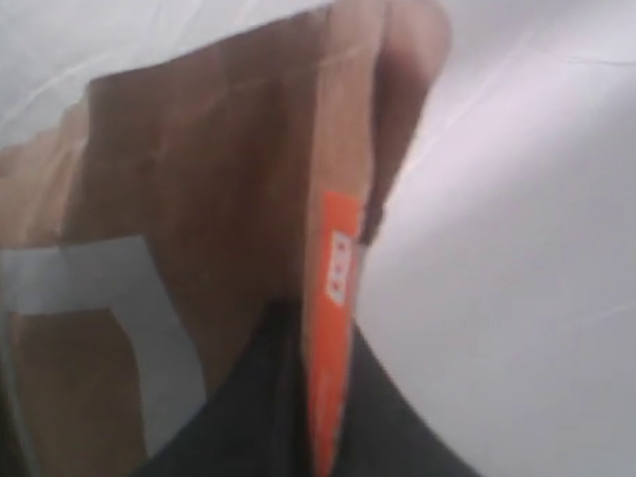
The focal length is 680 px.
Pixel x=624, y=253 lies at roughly 49.5 centimetres from the camera.
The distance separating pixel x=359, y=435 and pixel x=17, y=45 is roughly 75.7 centimetres.
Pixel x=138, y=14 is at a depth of 65.5 centimetres.
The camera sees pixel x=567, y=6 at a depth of 50.0 centimetres.
